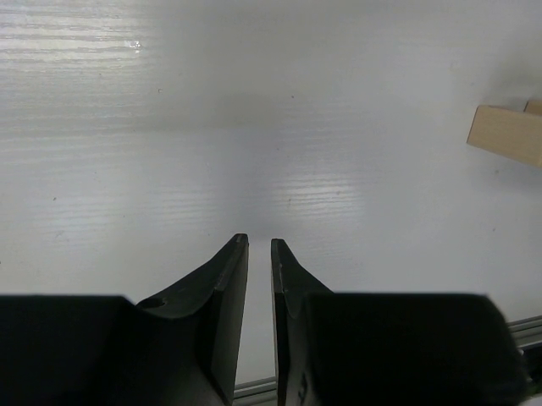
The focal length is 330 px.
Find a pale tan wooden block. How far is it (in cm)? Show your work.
Location: (506, 133)
Edge pixels: (503, 155), (515, 112)
Size in pixels = √((515 - 503)² + (155 - 112)²) = 45 px
Actual size ≈ 2.9 cm
Depth = focal length · actual size / size in pixels = 330 · 2.9 / 45 = 21.3 cm
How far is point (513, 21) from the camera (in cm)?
22.5
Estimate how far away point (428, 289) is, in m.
0.322
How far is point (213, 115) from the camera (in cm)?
19.9
